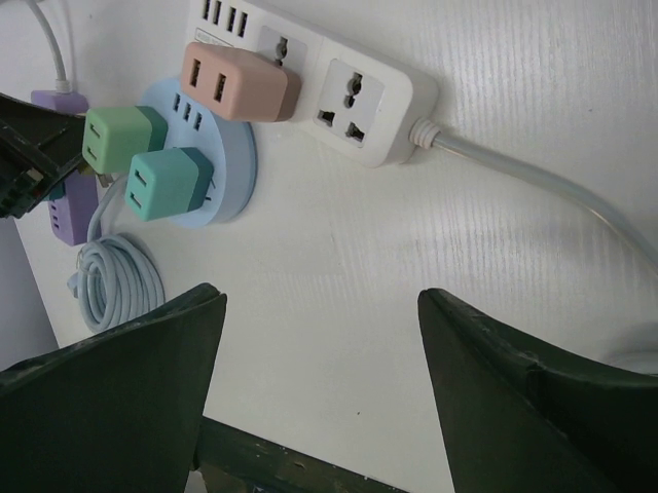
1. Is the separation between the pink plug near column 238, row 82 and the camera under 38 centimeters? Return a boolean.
true
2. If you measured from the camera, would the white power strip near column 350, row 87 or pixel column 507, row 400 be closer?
pixel column 507, row 400
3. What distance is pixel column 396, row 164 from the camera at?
22.5 centimeters
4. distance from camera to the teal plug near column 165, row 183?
24.7 centimeters
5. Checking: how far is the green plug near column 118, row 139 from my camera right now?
26.3 centimeters
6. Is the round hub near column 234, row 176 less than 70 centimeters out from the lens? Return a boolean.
true
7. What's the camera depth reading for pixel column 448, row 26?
19.0 centimeters
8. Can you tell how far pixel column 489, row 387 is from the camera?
8.5 centimeters
